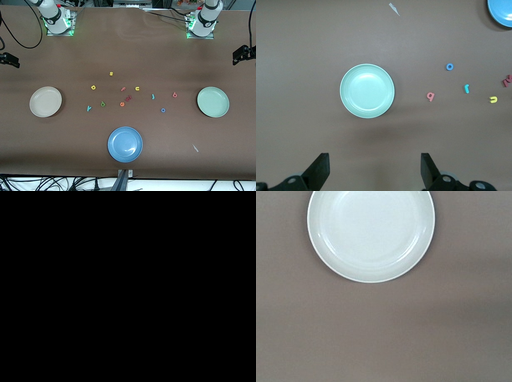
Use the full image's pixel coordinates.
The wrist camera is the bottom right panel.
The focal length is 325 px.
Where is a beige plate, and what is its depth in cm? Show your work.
Location: (371, 218)
Endpoints: (306, 218), (435, 218)
Size in the image = 435 - 306 = 129 px
Actual size ≈ 20.1 cm
Depth = focal length * actual size / size in the image = 325 * 20.1 / 129 = 50.6 cm
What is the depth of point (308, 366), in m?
0.59
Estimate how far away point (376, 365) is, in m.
0.59
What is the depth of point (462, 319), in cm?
57.0
